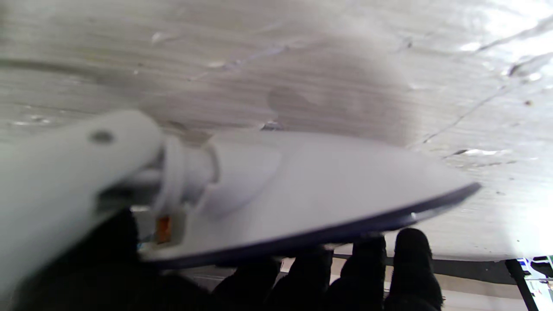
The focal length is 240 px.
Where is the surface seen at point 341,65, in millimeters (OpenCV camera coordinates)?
(20, -28, 72)

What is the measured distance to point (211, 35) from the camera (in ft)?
0.21

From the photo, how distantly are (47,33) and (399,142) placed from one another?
0.436ft

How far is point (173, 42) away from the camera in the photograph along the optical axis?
0.220 feet

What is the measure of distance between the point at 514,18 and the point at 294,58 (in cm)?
5.5

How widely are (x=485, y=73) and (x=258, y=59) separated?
0.230 feet

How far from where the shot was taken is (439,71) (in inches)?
2.85

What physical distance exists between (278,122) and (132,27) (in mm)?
57

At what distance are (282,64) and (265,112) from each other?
0.080 ft

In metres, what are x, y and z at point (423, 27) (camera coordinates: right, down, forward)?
(0.038, -0.034, 0.060)

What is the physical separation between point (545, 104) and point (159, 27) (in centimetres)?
13.2

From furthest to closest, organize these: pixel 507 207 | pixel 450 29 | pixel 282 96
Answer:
pixel 507 207
pixel 282 96
pixel 450 29

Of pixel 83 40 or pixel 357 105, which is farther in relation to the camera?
pixel 357 105

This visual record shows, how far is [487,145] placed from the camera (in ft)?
0.36

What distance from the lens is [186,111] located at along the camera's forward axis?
94 mm

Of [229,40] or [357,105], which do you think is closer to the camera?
[229,40]

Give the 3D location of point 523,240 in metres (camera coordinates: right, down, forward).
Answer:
(0.325, 0.108, 0.301)

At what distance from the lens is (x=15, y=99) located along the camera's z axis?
0.302 ft

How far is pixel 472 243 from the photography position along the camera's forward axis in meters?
0.33

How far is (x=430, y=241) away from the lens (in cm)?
31.2

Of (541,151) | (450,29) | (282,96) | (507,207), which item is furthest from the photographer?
(507,207)

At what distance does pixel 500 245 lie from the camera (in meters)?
0.33

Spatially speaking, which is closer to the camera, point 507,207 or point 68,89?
point 68,89
